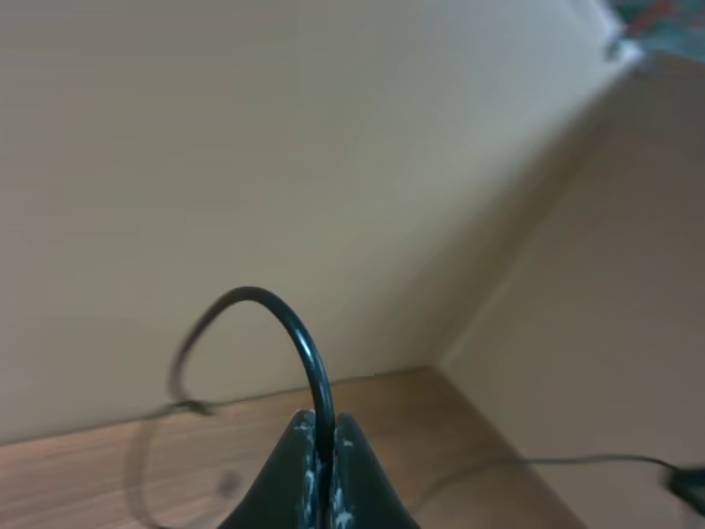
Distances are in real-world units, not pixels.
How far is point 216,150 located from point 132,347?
276mm

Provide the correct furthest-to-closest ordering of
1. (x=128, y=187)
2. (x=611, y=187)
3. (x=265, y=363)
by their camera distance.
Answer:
1. (x=611, y=187)
2. (x=265, y=363)
3. (x=128, y=187)

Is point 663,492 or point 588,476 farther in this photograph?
point 588,476

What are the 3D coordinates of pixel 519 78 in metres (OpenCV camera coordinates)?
(0.231, -0.259, 0.674)

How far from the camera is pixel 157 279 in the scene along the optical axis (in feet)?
1.76

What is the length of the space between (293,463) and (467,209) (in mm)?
783

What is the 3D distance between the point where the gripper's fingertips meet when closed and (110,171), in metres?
0.41

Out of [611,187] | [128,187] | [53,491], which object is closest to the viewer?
[128,187]

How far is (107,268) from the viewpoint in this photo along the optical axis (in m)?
0.49

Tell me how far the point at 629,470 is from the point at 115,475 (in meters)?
0.85

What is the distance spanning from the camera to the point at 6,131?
357mm

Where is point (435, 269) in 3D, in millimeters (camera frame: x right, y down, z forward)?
(150, 9, 881)

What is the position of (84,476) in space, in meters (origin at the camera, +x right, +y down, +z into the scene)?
(-0.328, 0.260, 0.561)

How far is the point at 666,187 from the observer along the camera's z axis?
82.3 centimetres

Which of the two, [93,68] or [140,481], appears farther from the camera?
[140,481]

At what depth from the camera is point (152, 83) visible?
0.40 m

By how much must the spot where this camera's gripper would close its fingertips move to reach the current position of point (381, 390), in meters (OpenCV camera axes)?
(0.063, 0.223, 0.887)

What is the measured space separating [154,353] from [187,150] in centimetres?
28.6

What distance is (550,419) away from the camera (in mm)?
975

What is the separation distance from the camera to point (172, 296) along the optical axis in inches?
22.22

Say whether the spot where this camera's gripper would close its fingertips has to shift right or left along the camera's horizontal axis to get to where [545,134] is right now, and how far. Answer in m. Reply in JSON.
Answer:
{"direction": "right", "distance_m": 0.326}

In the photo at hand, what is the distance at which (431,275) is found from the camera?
34.84 inches

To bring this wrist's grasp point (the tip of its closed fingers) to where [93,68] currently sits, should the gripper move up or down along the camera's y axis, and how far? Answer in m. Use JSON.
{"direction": "up", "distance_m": 0.189}

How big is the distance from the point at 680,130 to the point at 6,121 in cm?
91.3

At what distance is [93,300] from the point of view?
0.50 meters

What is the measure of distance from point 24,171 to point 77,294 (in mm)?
152

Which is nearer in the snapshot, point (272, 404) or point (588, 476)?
point (272, 404)
